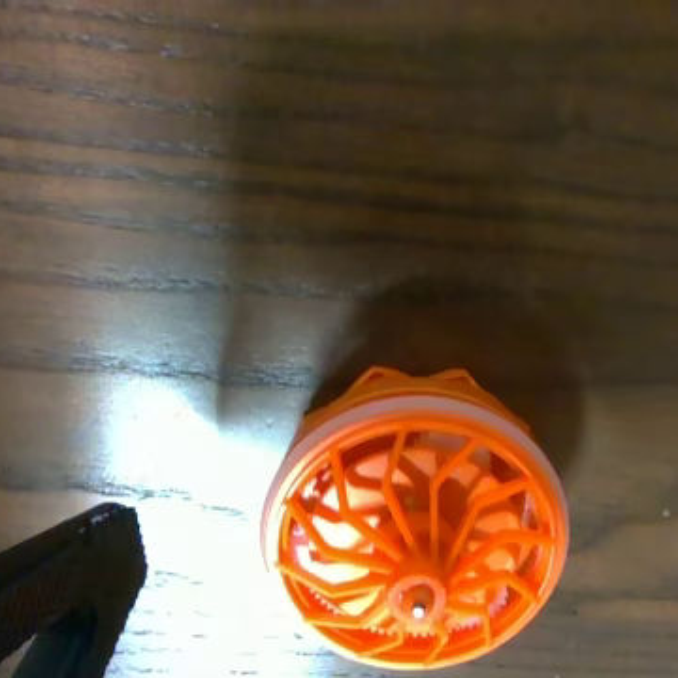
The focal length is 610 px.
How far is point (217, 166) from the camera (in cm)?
10.7
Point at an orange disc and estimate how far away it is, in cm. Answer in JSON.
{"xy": [415, 518], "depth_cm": 9.9}
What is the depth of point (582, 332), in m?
0.117
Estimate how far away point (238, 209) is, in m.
0.109
